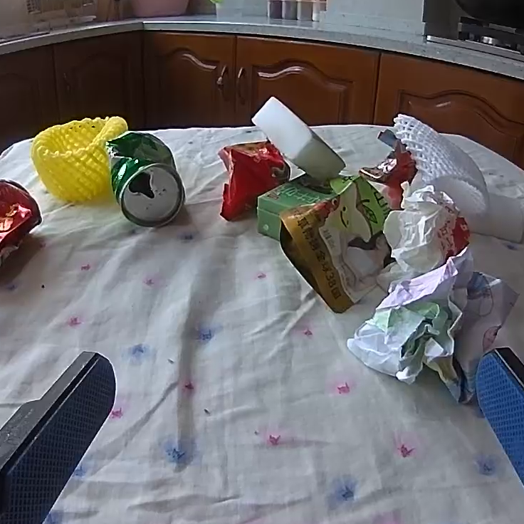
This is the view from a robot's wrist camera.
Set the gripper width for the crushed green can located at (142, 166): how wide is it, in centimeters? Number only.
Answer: 5.2
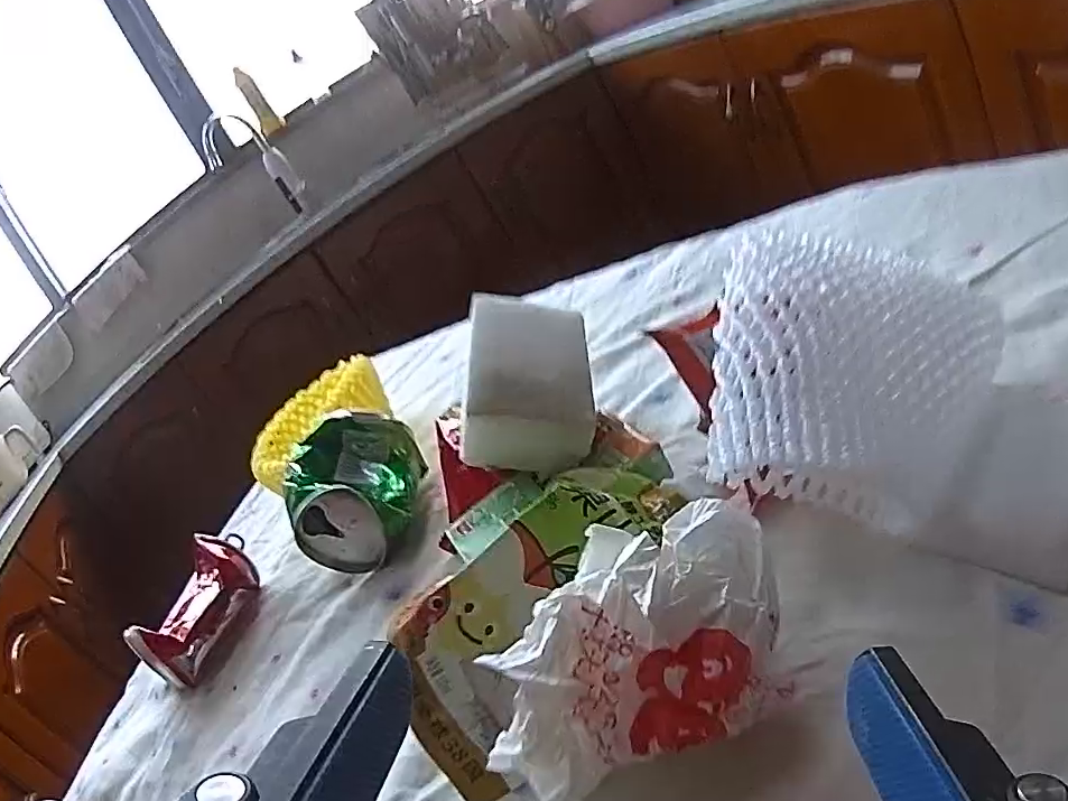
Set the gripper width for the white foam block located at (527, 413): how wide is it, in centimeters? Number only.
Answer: 4.7
